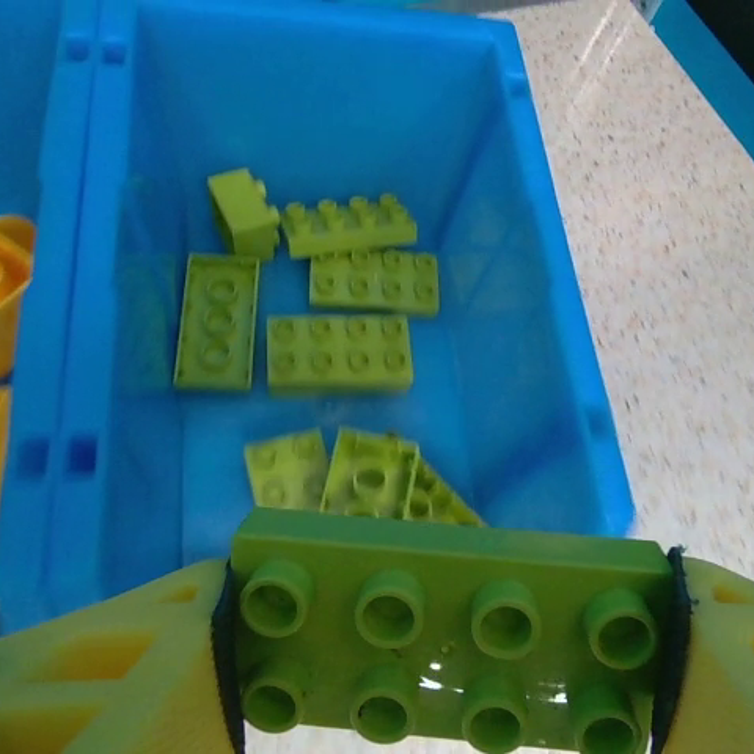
Q1. Were the two exactly the same model, which would appear tinier in this gripper's view, the green brick seen at x=501, y=640 or the light green lego seen at x=327, y=228?
A1. the light green lego

Q2. Which way should the wrist shift in the image, right or left, to go from hovering above the light green lego seen at x=327, y=228 to hovering above the green brick seen at x=501, y=640?
A2. right

Q3. Suppose you skip the green brick seen at x=501, y=640 except when it is farther from the camera than the light green lego seen at x=327, y=228. Do you skip the green brick seen at x=501, y=640?
A3. yes

Q4. From the camera's viewpoint, on which side of the light green lego seen at x=327, y=228 is the green brick seen at x=501, y=640 located: right or left?
A4. right

Q5. If you swept your eyes up from the bottom edge of the picture, which of the light green lego seen at x=327, y=228 or the green brick seen at x=501, y=640 would you come to first?
A5. the green brick

Q6. Plotting raw top-origin pixel (x, y) centers on a standard y-up chart, which point sits nearer the chart's top, the light green lego seen at x=327, y=228 or the green brick seen at x=501, y=640?
A6. the green brick

